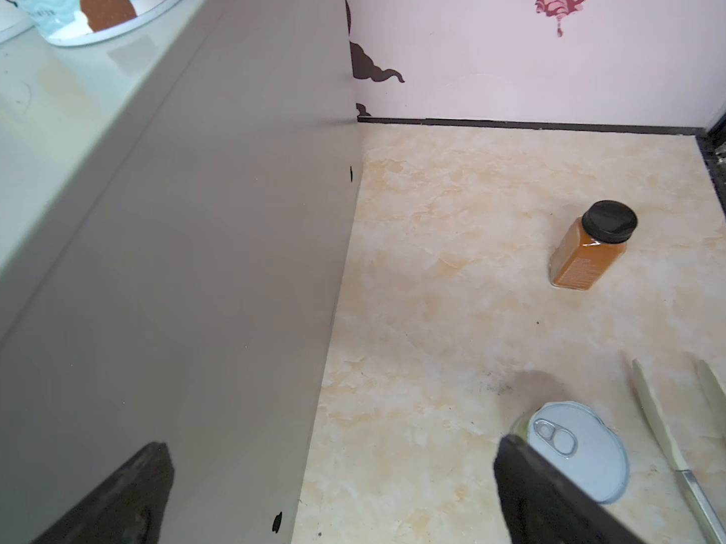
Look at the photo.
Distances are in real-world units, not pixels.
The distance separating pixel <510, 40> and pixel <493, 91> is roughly 2.9 inches.
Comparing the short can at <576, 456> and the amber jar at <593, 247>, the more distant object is the amber jar.
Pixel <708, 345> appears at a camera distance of 15.7 inches.
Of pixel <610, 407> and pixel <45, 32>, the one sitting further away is pixel <610, 407>.
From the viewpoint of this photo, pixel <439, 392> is 15.3 inches away.
